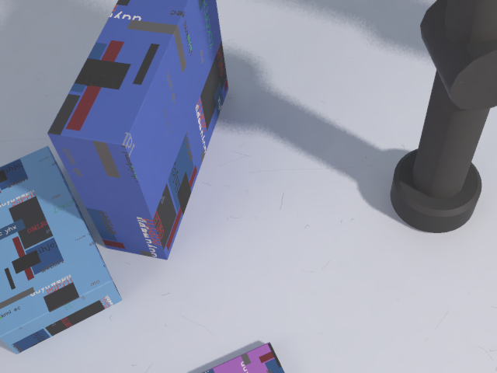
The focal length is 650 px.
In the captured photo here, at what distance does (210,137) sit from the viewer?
651 mm

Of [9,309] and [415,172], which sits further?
[415,172]

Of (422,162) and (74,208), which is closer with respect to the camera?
(422,162)

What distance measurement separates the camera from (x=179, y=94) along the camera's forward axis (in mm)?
535

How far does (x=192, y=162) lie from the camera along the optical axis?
1.975 ft

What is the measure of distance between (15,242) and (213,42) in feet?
0.829

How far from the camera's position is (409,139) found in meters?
0.634

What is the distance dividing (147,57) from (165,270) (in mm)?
191

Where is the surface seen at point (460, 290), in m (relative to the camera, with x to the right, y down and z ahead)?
(0.177, 0.086, 0.541)

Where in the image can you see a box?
(144, 120)

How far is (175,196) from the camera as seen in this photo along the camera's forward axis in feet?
1.870

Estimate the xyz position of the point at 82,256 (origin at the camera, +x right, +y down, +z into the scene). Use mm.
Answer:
(-138, 59, 541)

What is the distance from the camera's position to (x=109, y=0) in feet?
2.576

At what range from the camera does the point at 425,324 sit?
20.74 inches

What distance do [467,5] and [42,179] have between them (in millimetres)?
391

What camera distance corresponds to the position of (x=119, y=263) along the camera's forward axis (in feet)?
1.899

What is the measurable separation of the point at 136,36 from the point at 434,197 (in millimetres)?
280

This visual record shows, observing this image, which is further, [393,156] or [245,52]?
[245,52]
